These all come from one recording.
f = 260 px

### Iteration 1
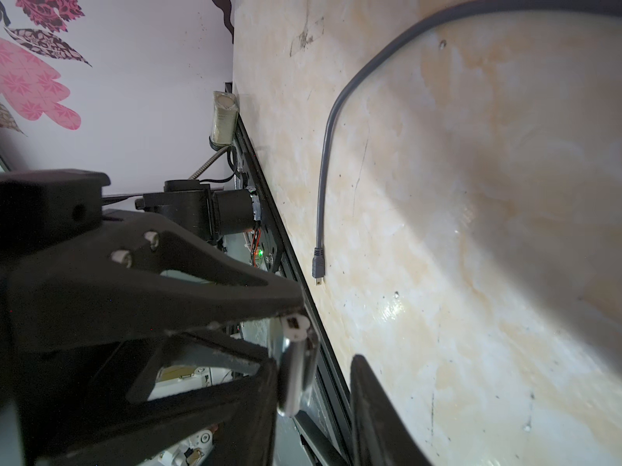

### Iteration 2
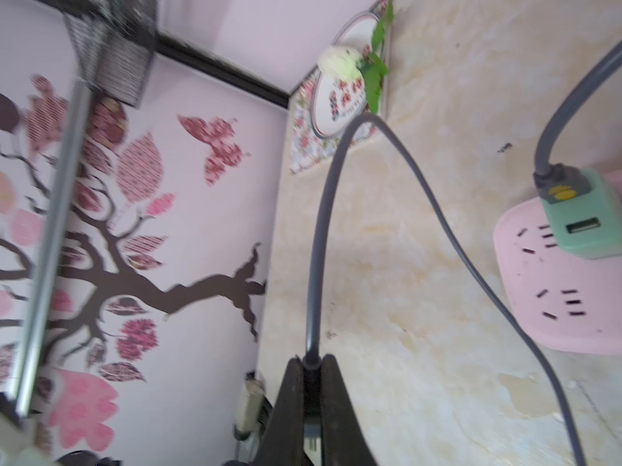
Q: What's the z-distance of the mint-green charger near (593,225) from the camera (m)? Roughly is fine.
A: I'd estimate 0.13 m.
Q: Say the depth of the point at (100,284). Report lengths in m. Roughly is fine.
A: Looks like 0.57 m.
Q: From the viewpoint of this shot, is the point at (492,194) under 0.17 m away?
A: no
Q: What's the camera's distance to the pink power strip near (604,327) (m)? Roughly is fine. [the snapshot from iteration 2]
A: Approximately 0.15 m.
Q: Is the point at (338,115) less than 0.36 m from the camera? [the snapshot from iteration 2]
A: no
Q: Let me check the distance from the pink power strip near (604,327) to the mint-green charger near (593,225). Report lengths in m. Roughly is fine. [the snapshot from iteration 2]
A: approx 0.07 m
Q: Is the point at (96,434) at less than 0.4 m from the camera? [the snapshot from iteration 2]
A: no
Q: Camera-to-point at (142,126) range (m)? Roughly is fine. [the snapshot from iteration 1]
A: The point at (142,126) sits about 0.58 m away.
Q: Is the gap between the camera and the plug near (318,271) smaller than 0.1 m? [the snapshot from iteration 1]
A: no
